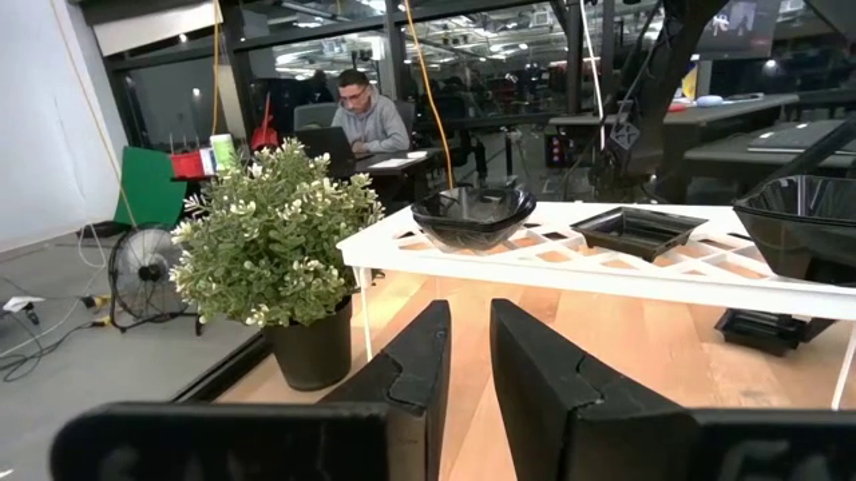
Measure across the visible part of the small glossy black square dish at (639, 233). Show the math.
Actual size ≈ 6.6 cm
Edges: (576, 223), (685, 242)
Size in the image = √((685 − 576)² + (242 − 223)²) = 111 px
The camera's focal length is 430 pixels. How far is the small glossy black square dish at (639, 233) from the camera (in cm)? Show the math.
Depth = focal length × actual size ÷ size in the image = 430 × 6.6 ÷ 111 = 25.6 cm
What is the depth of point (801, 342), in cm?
39.9
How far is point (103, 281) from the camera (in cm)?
337.0
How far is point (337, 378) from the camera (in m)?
0.414
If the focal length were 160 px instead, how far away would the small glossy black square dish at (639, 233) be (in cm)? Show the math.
Depth = focal length × actual size ÷ size in the image = 160 × 6.6 ÷ 111 = 9.5 cm
